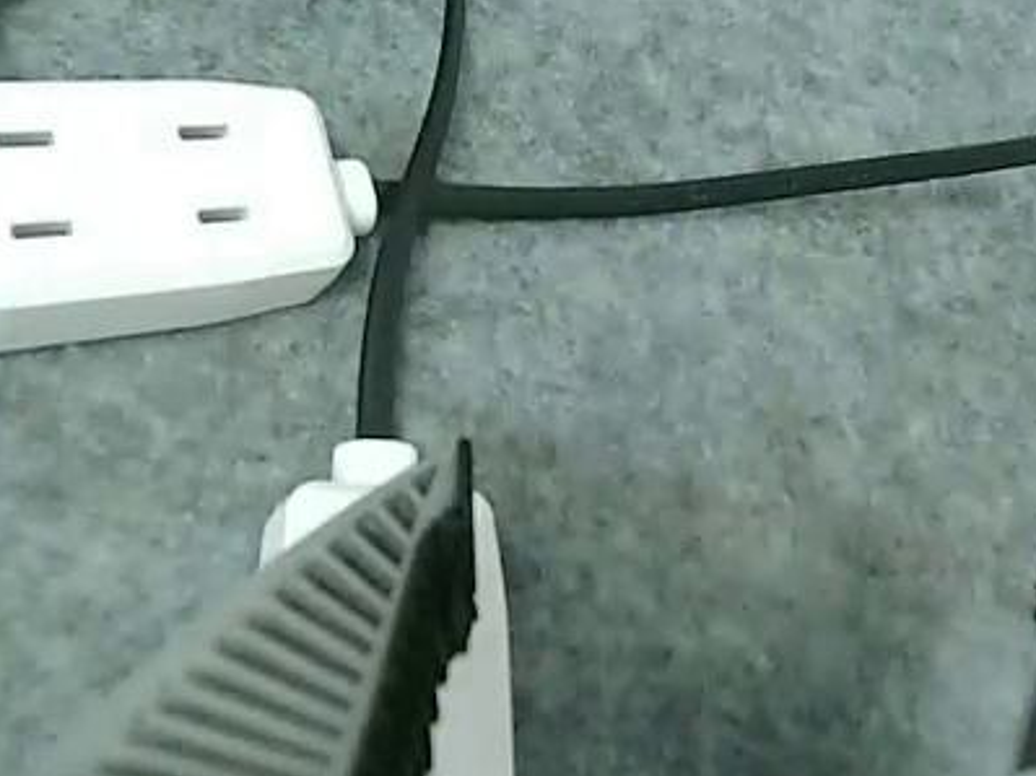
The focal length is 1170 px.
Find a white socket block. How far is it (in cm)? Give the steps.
Pixel: (105, 211)
Endpoints: (137, 80), (168, 328)
Size in the image = sqrt((168 - 137)^2 + (328 - 80)^2) = 250 px
Actual size ≈ 3.2 cm
Distance = focal length * actual size / size in the image = 1170 * 3.2 / 250 = 15.0 cm
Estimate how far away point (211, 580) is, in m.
0.155
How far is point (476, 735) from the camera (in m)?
0.143
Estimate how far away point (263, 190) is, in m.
0.156
